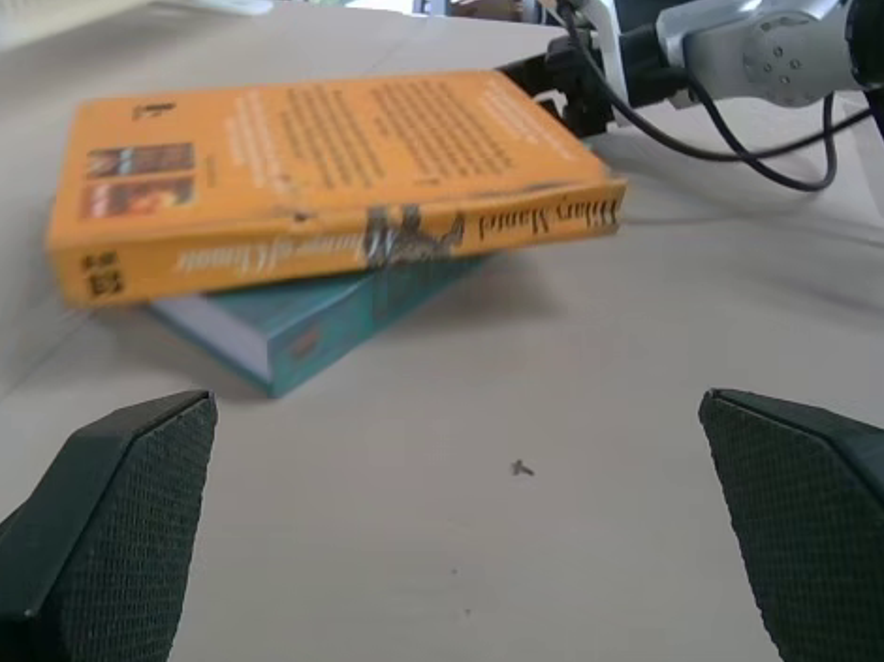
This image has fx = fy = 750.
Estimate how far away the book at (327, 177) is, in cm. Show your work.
Real span: about 21.5 cm
Edge pixels: (55, 208), (586, 149)
Span in the image = sqrt((586 - 55)^2 + (208 - 149)^2) = 534 px
Depth = focal length * real span / span in the image = 750 * 21.5 / 534 = 30.2 cm
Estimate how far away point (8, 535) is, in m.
0.06
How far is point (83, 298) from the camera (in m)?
0.27
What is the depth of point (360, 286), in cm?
29.8
